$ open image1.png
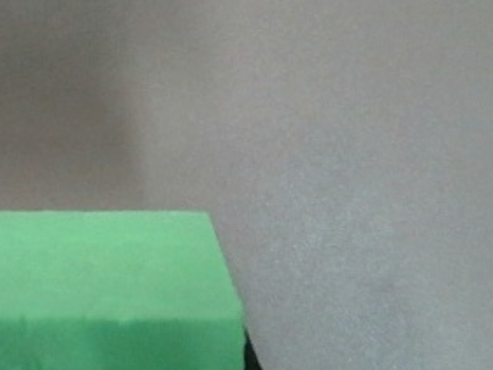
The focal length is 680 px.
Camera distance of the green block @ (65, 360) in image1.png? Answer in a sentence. It's roughly 4.2 in from the lens.
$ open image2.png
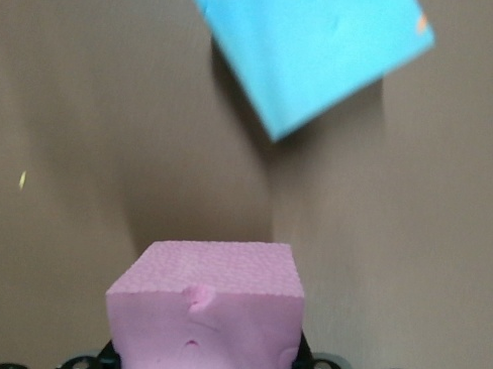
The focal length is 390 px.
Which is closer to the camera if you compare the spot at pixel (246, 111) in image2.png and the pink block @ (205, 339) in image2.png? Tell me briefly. The pink block @ (205, 339) in image2.png.
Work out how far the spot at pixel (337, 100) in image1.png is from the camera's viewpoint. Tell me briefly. 9.9 in.
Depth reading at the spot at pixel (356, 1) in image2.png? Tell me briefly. Around 5.1 in.
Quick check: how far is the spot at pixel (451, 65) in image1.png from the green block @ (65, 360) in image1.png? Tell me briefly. approx 7.4 in
